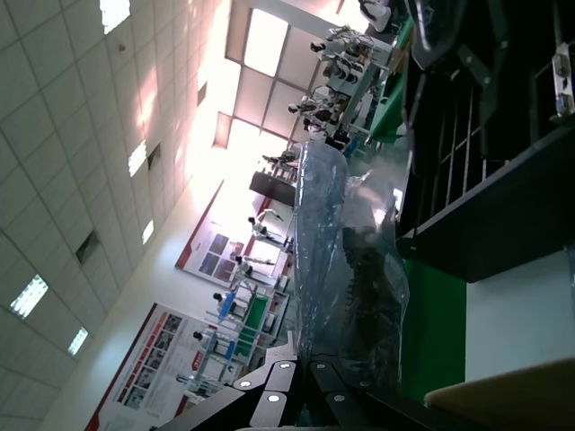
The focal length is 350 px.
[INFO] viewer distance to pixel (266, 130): 8.97 m
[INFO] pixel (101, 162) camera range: 5.05 m
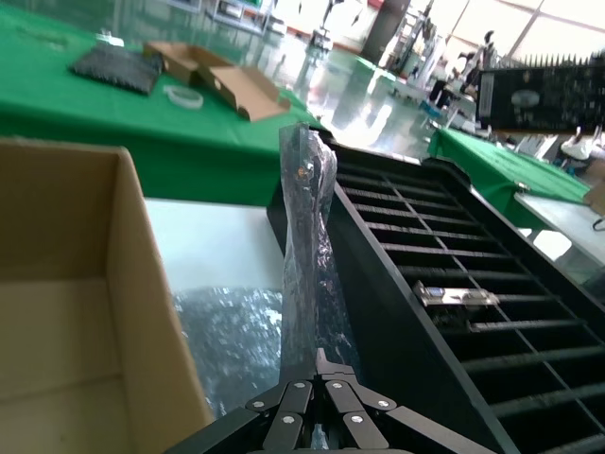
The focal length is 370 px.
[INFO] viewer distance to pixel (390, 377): 0.32 m
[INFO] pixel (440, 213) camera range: 0.58 m
